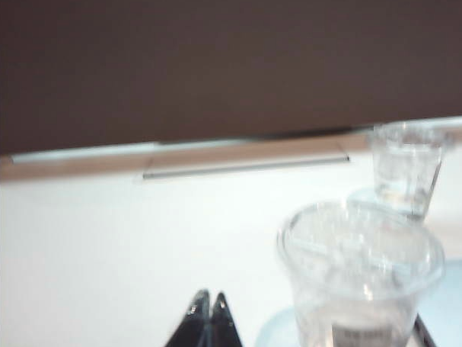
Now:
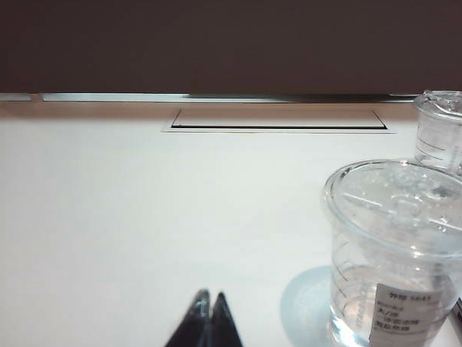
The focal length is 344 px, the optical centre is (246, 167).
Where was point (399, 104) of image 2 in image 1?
[361, 134]
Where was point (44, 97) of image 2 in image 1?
[14, 160]
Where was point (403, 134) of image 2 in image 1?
[365, 164]
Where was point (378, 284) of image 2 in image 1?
[333, 326]
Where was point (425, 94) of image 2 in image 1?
[376, 128]
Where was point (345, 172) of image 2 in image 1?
[295, 218]
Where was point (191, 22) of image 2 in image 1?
[156, 76]
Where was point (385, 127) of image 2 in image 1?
[348, 159]
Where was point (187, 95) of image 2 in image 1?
[157, 143]
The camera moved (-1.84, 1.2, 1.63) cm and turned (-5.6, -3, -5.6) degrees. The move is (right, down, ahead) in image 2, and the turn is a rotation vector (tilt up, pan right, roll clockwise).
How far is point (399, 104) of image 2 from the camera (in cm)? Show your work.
Match in image 1: (361, 134)
Lens distortion: small
Corrected for the turn = (361, 134) rotated by (5.6, 3, 5.6) degrees = (387, 111)
Parallax in x = 387 - 399 = -12 px
Pixels from centre = 387 - 246 = 141 px
Depth = (focal length · move right - pixels from centre · move ahead) / parallax = (344 · (-1.84) - 141 · 1.63) / (-12) = (-632.96 - 229.83) / (-12) = -862.79 / (-12) = 71.9 cm
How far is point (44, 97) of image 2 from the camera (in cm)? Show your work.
Match in image 1: (14, 160)
Lens distortion: small
Corrected for the turn = (14, 160) rotated by (5.6, 3, 5.6) degrees = (41, 106)
Parallax in y = 106 - 97 = 9 px, too small to triangulate
Depth by eye ≈ 76.4 cm
